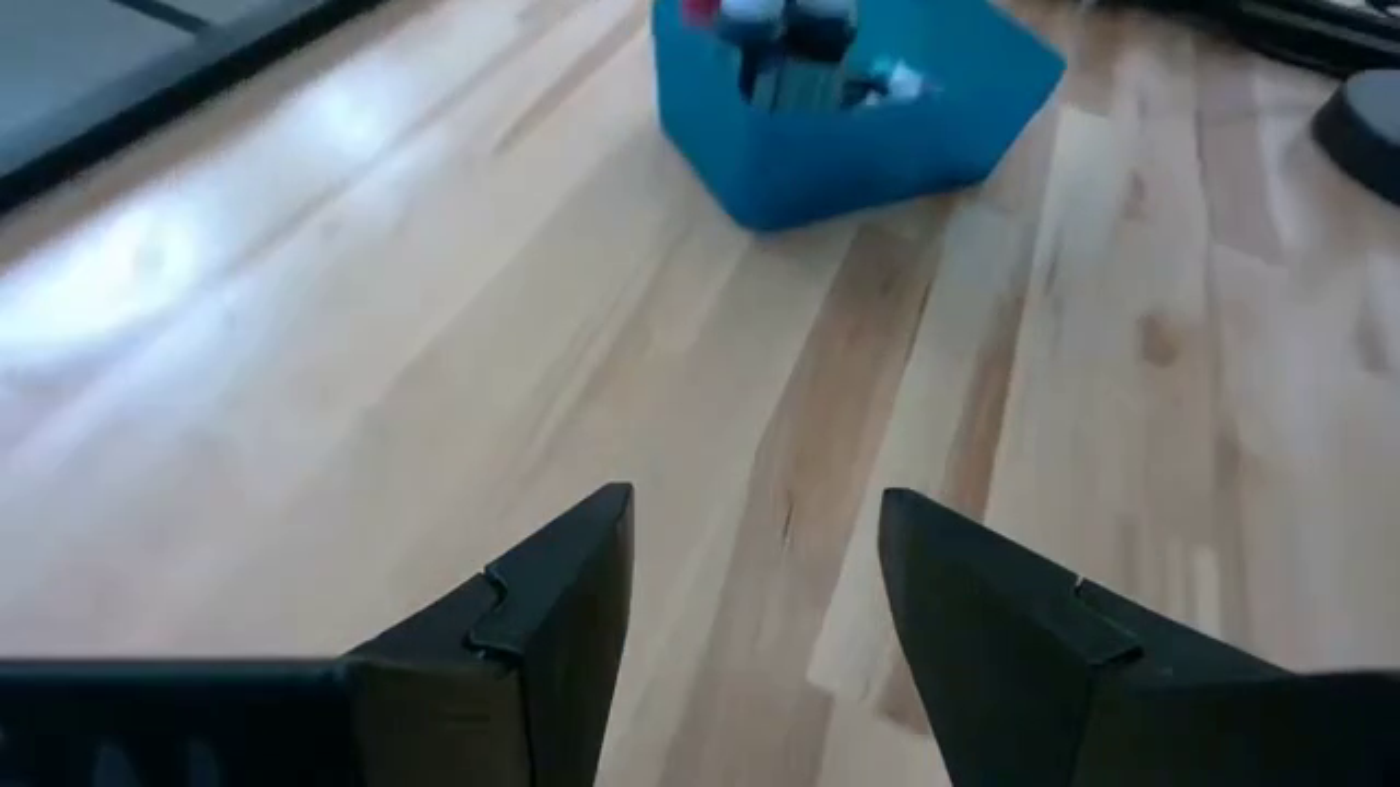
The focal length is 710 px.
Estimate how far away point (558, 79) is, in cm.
40.3
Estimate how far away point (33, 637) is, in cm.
19.8
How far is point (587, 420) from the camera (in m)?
0.27
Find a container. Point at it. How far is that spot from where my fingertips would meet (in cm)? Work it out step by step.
Where the fingertips would meet: at (770, 523), depth ~ 11.0 cm
Container: at (876, 151), depth ~ 32.6 cm
Forward = object depth - fingertip depth = 32.6 - 11.0 = 21.6 cm
Right of the fingertips ~ 6.9 cm
Down from the fingertips ~ -13.4 cm
Straight-line distance = sqrt(forward**2 + right**2 + down**2) = sqrt(21.6**2 + 6.9**2 + (-13.4)**2) = 26.3 cm
